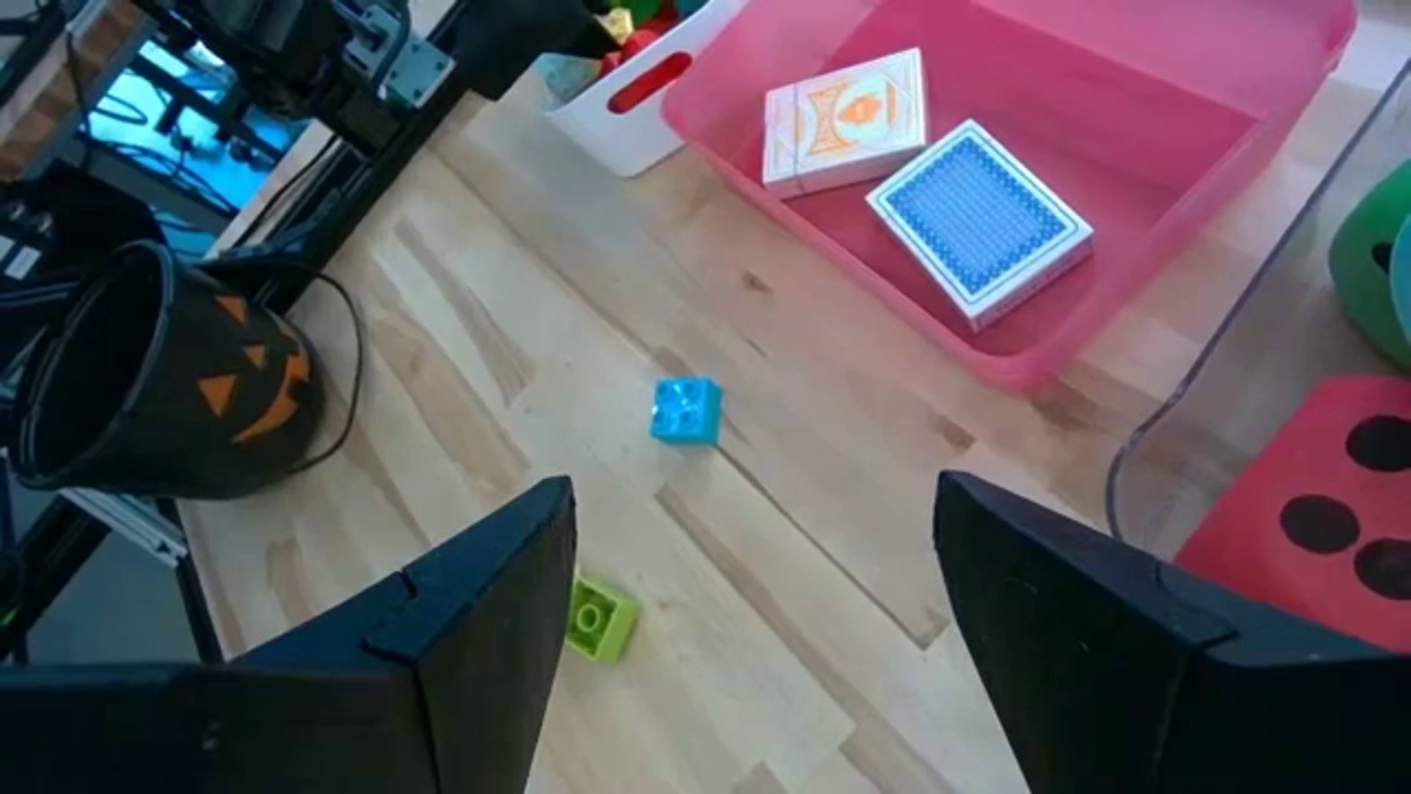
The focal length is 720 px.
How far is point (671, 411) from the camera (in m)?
0.390
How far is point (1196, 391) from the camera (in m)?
0.298
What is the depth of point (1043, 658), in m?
0.079
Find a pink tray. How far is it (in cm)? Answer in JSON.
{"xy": [1143, 95], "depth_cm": 34.8}
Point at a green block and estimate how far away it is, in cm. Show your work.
Pixel: (600, 607)
Edge pixels: (582, 652), (610, 590)
Size in pixels = √((610 - 582)² + (652 - 590)²) = 68 px
True size ≈ 3.4 cm
Distance = focal length · true size / size in pixels = 720 · 3.4 / 68 = 36.0 cm
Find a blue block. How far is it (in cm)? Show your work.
Pixel: (688, 395)
Edge pixels: (653, 411), (719, 411)
Size in pixels = 719 - 653 = 66 px
True size ≈ 3.6 cm
Distance = focal length · true size / size in pixels = 720 · 3.6 / 66 = 39.3 cm
